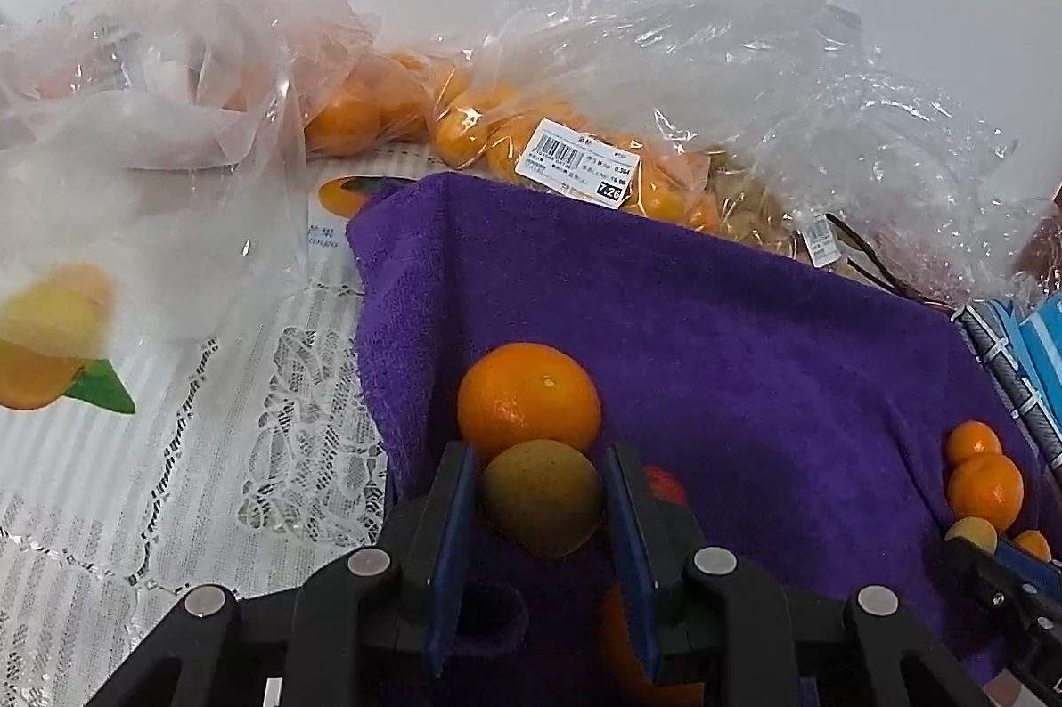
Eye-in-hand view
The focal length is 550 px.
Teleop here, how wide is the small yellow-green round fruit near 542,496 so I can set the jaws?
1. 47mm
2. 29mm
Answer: 2.
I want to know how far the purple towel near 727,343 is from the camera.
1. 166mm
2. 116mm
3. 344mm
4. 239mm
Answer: 4.
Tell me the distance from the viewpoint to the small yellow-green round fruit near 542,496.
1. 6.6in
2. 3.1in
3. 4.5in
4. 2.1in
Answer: 3.
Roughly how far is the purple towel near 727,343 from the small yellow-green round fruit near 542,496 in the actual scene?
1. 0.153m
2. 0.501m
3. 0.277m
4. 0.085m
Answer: 1.
